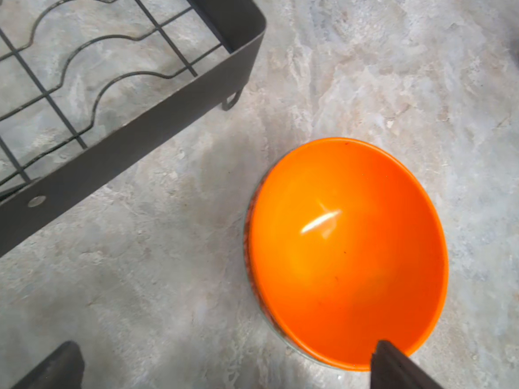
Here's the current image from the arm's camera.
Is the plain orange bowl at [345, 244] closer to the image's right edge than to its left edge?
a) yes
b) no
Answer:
a)
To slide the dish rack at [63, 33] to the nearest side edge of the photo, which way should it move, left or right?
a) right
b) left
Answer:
b)
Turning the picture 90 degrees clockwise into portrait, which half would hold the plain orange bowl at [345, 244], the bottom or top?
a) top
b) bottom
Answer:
b)
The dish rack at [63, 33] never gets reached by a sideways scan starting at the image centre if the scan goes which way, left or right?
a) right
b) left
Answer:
a)
